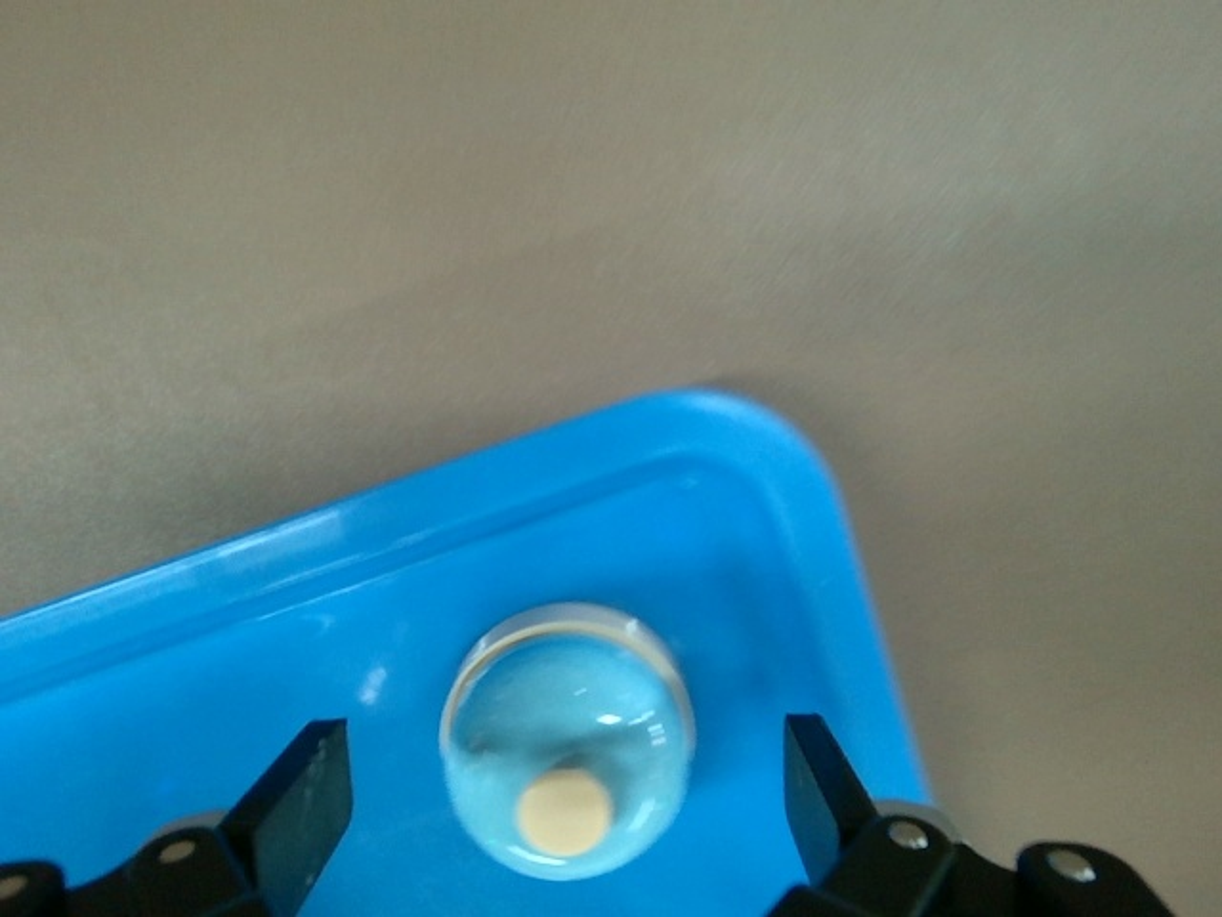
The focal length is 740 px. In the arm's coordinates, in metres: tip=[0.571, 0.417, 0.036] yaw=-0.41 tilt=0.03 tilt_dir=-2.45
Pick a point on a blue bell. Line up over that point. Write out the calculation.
Blue bell: pixel (568, 719)
Where the gripper would land: (566, 730)
Gap right in the picture ≈ 0.001 m
Gap up in the picture ≈ 0.004 m
Picture right, in the arm's axes = (cos(yaw), sin(yaw)) = (cos(-0.41), sin(-0.41)) = (0.917, -0.399)
Picture up, in the arm's axes = (-sin(yaw), cos(yaw)) = (0.399, 0.917)
Move = gap right · picture right + gap up · picture up = 0.001 · (0.917, -0.399) + 0.004 · (0.399, 0.917) = (0.003, 0.003) m
Goal = tip + move = (0.571, 0.417) + (0.003, 0.003) = (0.574, 0.420) m
Length of the move = √(0.003² + 0.003²) = 0.004 m
Lined up before the move (within 0.02 m)? 0.004 < 0.02, so yes
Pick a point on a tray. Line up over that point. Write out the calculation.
Tray: pixel (231, 631)
Where the gripper would land: (566, 730)
Gap right in the picture ≈ -0.090 m
Gap up in the picture ≈ 0.012 m
Picture right, in the arm's axes = (cos(yaw), sin(yaw)) = (cos(-0.41), sin(-0.41)) = (0.917, -0.399)
Picture up, in the arm's axes = (-sin(yaw), cos(yaw)) = (0.399, 0.917)
Move = gap right · picture right + gap up · picture up = -0.090 · (0.917, -0.399) + 0.012 · (0.399, 0.917) = (-0.078, 0.047) m
Goal = tip + move = (0.571, 0.417) + (-0.078, 0.047) = (0.493, 0.464) m
Length of the move = √((-0.078)² + 0.047²) = 0.091 m
Lined up before the move (within 0.02 m)? 0.091 ≥ 0.02, so no
